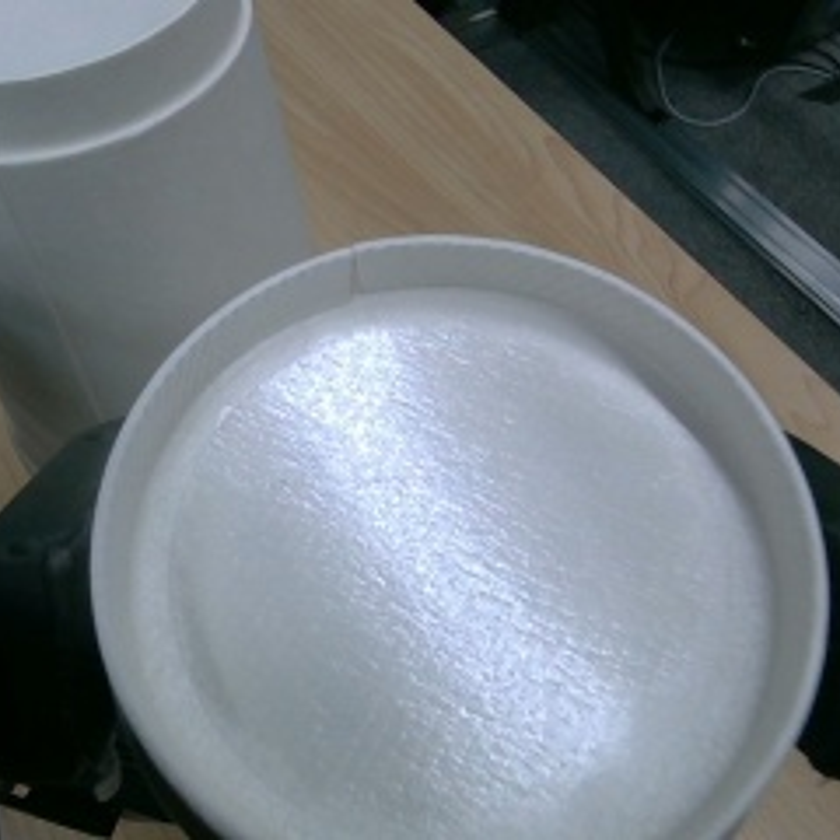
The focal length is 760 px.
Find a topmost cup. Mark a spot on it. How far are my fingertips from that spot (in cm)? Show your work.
Where the fingertips would meet: pixel (421, 477), depth ≈ 11.2 cm
Topmost cup: pixel (463, 540), depth ≈ 7.9 cm
Forward = object depth - fingertip depth = 7.9 - 11.2 = -3.3 cm
Right of the fingertips ≈ 0.2 cm
Down from the fingertips ≈ 0.4 cm
Distance = sqrt(forward^2 + right^2 + down^2) = sqrt((-3.3)^2 + 0.2^2 + 0.4^2) = 3.3 cm
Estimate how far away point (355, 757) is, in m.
0.07
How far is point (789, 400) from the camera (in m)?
0.35
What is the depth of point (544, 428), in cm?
8.4
